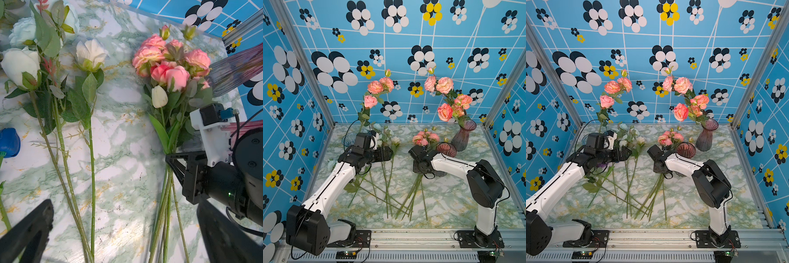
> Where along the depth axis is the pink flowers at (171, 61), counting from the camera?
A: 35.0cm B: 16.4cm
A: 35.0cm
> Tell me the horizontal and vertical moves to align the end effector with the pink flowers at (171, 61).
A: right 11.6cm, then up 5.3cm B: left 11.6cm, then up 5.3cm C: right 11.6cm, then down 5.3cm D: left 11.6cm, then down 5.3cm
A: right 11.6cm, then up 5.3cm
